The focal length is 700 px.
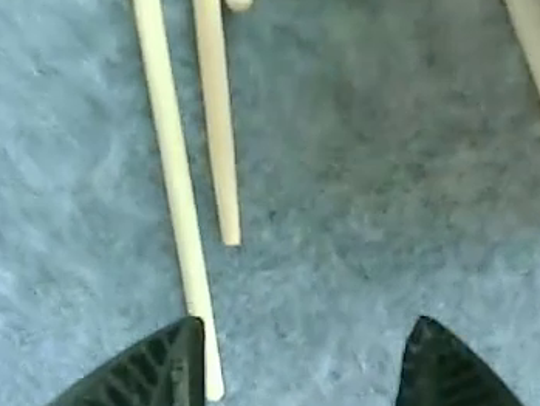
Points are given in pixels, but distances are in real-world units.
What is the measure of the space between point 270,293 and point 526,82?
0.080 metres

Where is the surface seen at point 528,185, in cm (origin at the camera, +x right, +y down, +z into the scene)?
(6.3, -0.4, 17.3)

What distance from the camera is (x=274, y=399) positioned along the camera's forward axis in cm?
18.0

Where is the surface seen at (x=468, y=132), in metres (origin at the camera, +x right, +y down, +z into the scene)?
(0.048, -0.017, 0.169)

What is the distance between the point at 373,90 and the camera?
0.542ft

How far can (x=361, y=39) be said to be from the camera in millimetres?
162

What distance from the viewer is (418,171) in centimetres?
17.1

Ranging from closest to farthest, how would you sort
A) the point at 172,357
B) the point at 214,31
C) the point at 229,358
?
the point at 172,357 → the point at 214,31 → the point at 229,358

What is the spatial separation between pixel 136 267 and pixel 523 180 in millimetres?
97

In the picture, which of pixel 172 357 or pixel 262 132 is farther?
pixel 262 132

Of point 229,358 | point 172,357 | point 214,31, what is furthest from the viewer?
point 229,358

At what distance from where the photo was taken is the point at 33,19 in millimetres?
155

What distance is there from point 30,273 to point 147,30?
66mm

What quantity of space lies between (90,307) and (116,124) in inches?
1.81

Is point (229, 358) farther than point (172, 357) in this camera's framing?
Yes

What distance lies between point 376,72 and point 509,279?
6.3 cm

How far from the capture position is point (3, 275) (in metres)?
0.169

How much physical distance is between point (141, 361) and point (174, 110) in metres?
0.066

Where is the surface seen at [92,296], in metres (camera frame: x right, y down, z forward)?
(-0.044, 0.023, 0.171)

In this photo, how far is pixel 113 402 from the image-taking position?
0.336ft

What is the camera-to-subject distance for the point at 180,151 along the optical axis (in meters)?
0.162

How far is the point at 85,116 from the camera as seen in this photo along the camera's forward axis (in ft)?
0.529

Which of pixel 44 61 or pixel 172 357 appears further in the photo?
pixel 44 61
